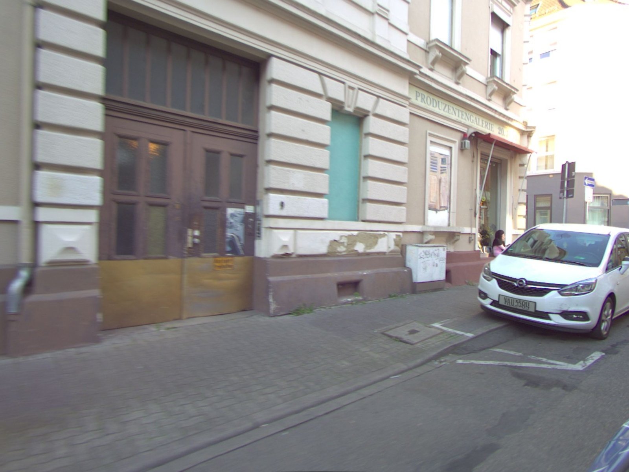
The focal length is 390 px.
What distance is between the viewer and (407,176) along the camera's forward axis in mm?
8241

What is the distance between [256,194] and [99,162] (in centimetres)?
225

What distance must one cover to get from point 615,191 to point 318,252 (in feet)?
80.3

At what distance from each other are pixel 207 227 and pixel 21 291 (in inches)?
93.2

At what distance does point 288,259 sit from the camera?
632 cm

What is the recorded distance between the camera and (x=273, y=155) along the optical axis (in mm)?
6081

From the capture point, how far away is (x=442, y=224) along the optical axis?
918cm

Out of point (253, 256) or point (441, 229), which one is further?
point (441, 229)

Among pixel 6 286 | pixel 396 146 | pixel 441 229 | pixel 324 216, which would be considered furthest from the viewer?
pixel 441 229

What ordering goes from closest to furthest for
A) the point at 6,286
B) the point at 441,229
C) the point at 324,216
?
the point at 6,286, the point at 324,216, the point at 441,229

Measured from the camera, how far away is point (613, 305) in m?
5.76

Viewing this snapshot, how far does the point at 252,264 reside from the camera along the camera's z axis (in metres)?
6.32

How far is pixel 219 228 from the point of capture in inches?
233

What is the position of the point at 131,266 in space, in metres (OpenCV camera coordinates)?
(-2.38, 0.38, 5.13)

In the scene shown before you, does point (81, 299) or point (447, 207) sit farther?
point (447, 207)

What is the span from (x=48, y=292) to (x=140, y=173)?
1744 millimetres

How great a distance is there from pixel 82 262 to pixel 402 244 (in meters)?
6.14

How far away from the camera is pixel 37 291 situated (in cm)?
419

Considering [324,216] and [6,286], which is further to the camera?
[324,216]

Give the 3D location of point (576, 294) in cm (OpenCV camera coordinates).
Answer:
(367, 78, 540)

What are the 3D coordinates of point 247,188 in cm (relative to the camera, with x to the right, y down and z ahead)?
(-106, -73, 621)

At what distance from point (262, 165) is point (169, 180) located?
1.45 metres

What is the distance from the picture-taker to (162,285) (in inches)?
213
